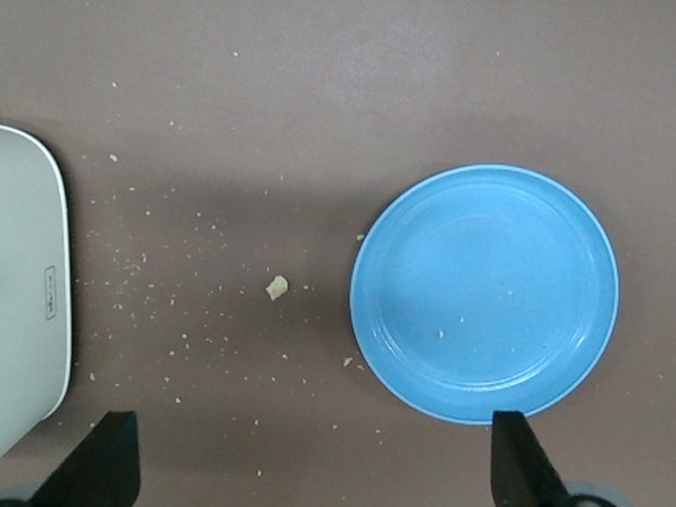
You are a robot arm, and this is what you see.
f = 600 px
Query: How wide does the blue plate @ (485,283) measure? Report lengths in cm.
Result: 19.8 cm.
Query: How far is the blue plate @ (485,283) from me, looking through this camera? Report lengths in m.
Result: 0.460 m.
